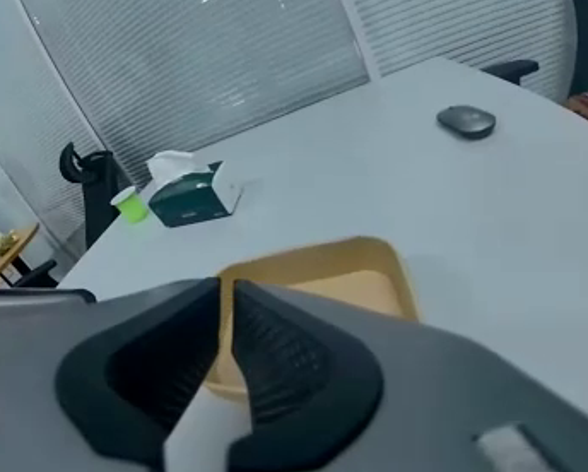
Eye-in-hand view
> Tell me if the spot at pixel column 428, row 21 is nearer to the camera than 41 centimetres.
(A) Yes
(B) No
B
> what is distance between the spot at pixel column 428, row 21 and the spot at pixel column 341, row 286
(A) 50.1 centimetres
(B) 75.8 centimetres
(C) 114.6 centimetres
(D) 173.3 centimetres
B
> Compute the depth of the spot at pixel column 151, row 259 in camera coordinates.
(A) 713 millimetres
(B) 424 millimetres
B
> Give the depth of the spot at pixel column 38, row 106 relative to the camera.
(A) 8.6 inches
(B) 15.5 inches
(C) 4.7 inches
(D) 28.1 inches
D
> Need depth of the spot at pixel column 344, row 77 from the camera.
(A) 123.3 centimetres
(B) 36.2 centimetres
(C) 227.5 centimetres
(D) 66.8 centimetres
D
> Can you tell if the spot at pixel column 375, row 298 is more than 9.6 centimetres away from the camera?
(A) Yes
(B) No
A
